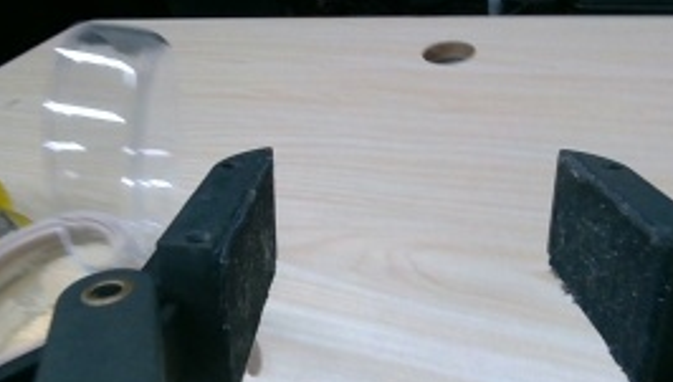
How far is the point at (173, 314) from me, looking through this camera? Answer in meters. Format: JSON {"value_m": 0.072}
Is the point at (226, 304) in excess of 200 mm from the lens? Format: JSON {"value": false}
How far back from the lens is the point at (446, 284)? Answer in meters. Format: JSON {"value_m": 0.298}
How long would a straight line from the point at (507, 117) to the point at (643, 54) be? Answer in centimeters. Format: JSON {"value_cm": 14.8}
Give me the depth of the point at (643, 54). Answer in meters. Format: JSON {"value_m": 0.443}
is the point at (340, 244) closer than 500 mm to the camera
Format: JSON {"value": true}
